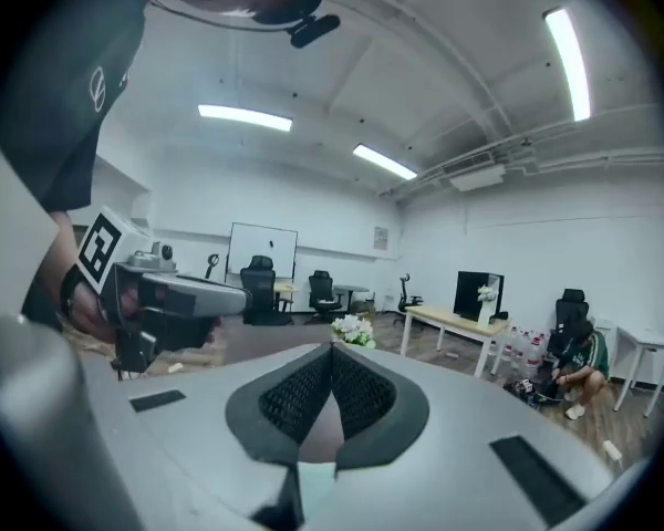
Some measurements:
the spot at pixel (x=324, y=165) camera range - 300.5 centimeters.
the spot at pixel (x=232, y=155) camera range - 275.4 centimeters.
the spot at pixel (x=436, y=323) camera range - 317.3 centimeters.
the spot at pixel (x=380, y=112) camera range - 195.3 centimeters.
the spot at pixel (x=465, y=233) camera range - 278.4 centimeters.
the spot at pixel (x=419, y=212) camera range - 382.1 centimeters.
